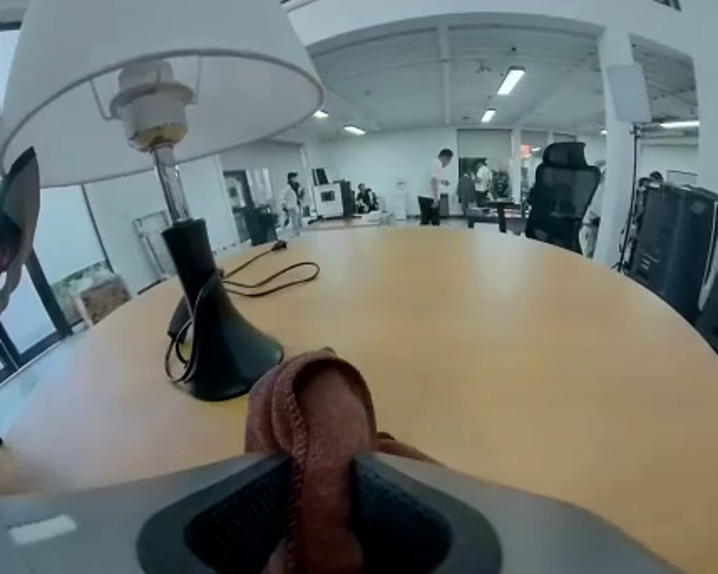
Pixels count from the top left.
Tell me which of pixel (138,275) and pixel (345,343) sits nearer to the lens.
pixel (345,343)

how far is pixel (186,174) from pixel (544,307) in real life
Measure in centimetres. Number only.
453.1

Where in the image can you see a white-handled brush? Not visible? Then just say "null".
null

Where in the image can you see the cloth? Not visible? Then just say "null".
(310,410)

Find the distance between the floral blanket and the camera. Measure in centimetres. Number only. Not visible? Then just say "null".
null

